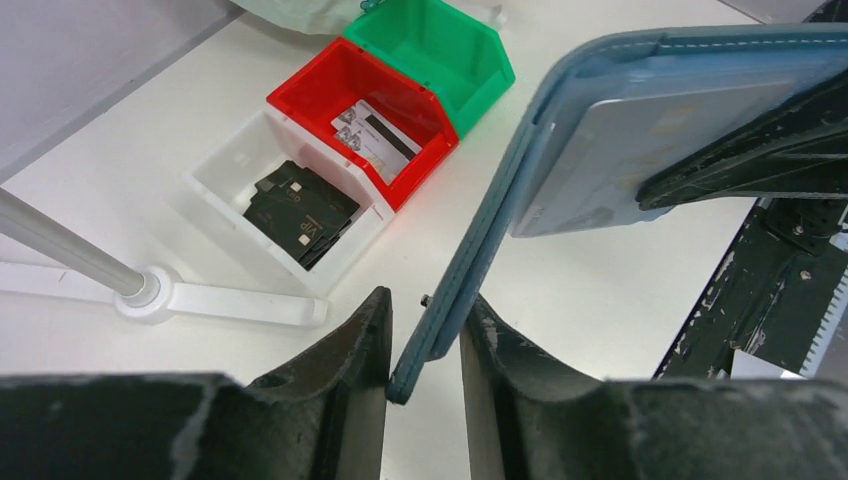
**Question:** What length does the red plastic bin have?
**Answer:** about 18.2 centimetres

